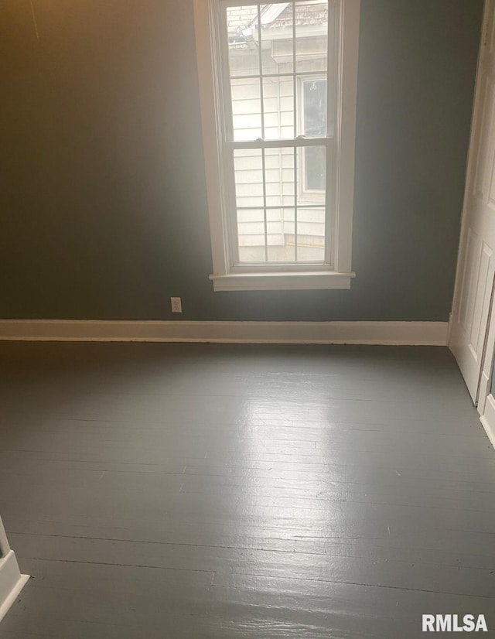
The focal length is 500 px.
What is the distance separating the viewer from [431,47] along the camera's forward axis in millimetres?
2625

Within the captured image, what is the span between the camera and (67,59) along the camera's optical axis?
2.88 m

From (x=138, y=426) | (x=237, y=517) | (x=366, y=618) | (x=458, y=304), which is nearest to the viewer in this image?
(x=366, y=618)

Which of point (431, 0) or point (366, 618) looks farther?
point (431, 0)

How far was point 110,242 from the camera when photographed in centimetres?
327

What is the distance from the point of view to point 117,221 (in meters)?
3.22

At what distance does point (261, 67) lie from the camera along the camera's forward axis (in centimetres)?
286

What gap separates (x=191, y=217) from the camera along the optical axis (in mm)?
3152

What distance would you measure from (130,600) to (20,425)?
1.30m

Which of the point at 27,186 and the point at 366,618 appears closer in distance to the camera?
the point at 366,618

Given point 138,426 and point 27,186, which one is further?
point 27,186

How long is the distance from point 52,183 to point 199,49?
1246 millimetres

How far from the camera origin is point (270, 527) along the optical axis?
187cm

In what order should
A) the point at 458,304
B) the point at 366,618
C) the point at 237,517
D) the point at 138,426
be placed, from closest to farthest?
the point at 366,618 → the point at 237,517 → the point at 138,426 → the point at 458,304

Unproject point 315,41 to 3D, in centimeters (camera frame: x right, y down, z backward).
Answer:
(38, -156, -278)

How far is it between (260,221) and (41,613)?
2.35 m

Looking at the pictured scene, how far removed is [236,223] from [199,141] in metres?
0.55

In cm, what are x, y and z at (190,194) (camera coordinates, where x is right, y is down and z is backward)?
(-35, -78, -310)

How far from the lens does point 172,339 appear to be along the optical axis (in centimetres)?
345

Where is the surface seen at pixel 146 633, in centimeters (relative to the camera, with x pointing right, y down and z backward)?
(-31, 96, -151)

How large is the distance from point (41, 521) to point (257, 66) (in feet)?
8.46

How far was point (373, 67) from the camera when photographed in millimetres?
2705

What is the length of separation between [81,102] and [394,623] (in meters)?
3.02
